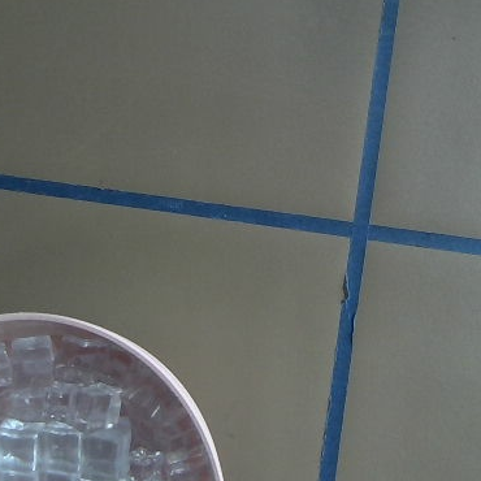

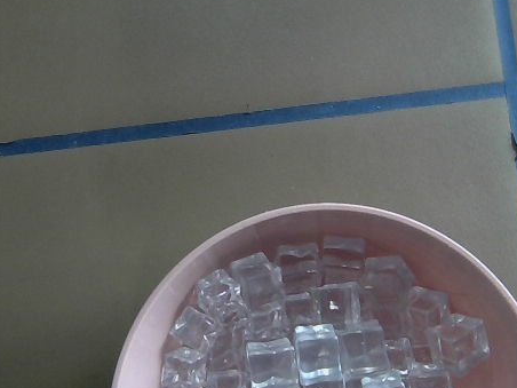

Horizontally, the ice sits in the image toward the right.
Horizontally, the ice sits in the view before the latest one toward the left.
